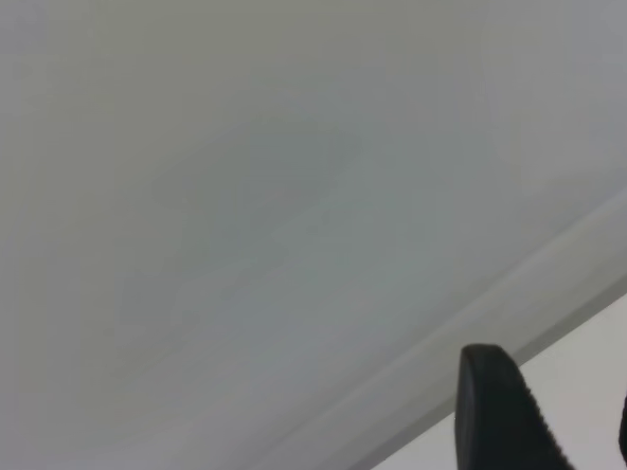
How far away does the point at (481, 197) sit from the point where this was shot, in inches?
20.7 in.
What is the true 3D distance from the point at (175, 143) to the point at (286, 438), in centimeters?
roughly 31.9 cm
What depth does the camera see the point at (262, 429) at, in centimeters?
The point at (262, 429) sits about 57.8 cm away.
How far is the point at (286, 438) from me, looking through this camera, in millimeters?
I'd estimate 591 mm.
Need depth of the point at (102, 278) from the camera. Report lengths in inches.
The camera is 16.6 in from the point at (102, 278).
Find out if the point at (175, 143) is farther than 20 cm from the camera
yes
